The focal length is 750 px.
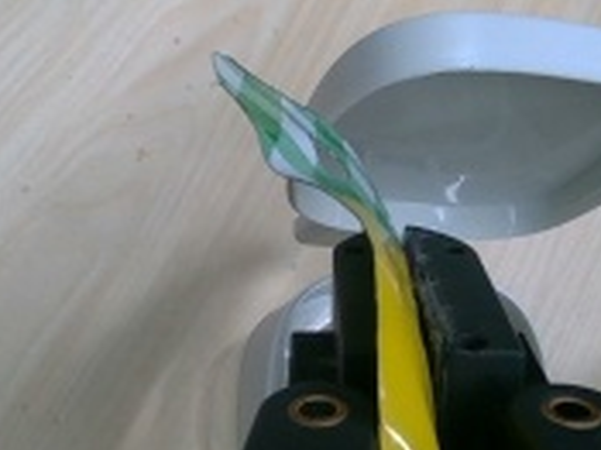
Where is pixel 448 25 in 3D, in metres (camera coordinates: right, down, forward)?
(0.024, -0.032, 0.121)

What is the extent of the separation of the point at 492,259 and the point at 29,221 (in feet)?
0.606

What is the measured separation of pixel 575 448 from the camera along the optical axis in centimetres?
6.4

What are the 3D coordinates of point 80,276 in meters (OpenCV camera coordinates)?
(-0.079, 0.019, 0.271)

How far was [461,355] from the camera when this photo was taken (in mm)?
78

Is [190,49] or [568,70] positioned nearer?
[568,70]

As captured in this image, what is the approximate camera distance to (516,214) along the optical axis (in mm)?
186

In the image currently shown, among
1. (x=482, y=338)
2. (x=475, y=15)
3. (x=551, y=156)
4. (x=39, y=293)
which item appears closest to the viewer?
(x=482, y=338)

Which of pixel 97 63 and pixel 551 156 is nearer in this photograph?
pixel 551 156

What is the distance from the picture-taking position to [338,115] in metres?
0.122

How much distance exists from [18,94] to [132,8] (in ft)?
0.192

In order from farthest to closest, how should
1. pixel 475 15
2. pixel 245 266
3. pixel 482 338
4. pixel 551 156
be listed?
pixel 245 266 > pixel 551 156 > pixel 475 15 > pixel 482 338

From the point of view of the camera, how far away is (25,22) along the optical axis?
296 millimetres

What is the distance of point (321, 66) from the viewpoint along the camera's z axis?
322 mm

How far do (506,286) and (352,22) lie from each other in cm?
13.4

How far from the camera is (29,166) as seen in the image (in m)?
0.279

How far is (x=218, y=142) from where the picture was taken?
30.0cm

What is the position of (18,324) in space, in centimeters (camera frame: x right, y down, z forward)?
(-9.7, 3.5, 26.2)

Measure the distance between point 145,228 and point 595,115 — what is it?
181 mm

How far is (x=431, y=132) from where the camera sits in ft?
0.510

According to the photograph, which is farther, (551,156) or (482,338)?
(551,156)

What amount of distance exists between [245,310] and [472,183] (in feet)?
0.421

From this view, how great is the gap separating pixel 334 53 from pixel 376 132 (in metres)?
0.183
